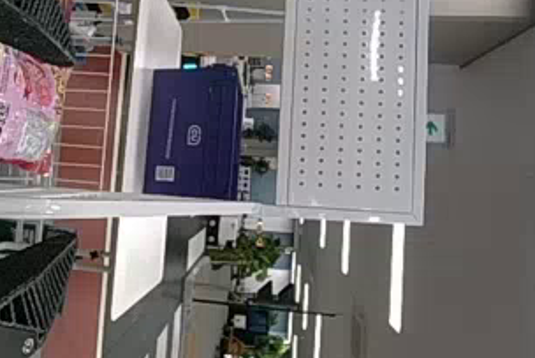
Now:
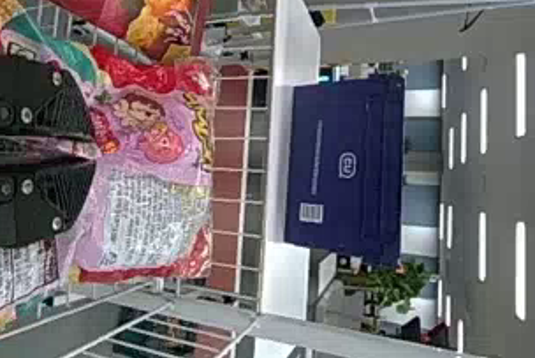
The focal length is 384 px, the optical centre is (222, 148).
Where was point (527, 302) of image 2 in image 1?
[349, 259]
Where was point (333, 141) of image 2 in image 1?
[183, 116]
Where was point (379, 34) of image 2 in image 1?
[233, 32]
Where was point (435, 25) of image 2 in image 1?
[276, 29]
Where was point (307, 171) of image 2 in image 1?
[162, 140]
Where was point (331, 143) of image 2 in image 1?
[182, 118]
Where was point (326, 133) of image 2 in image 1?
[178, 109]
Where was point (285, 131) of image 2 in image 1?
[145, 106]
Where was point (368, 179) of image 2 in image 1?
[209, 145]
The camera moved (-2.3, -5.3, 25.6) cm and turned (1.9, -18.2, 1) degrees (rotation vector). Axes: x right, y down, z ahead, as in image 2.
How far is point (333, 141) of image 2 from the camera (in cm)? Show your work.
In image 1: (183, 116)
Lens distortion: small
Without the rotation = (183, 116) rotated by (-1.9, 18.2, -1) degrees = (306, 128)
Parallax in x = 306 - 333 = -27 px
Pixels from centre = 306 - 222 = 84 px
Depth = (focal length · move right - pixels from centre · move ahead) / parallax = (384 · (-2.3) - 84 · 25.6) / (-27) = (-883.2 - 2150.4) / (-27) = -3033.6 / (-27) = 112.4 cm
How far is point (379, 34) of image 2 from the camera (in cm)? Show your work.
In image 1: (233, 32)
Lens distortion: small
Without the rotation = (233, 32) rotated by (-1.9, 18.2, -1) degrees = (358, 38)
Parallax in x = 358 - 379 = -21 px
Pixels from centre = 358 - 222 = 136 px
Depth = (focal length · move right - pixels from centre · move ahead) / parallax = (384 · (-2.3) - 136 · 25.6) / (-21) = (-883.2 - 3481.6) / (-21) = -4364.8 / (-21) = 207.8 cm
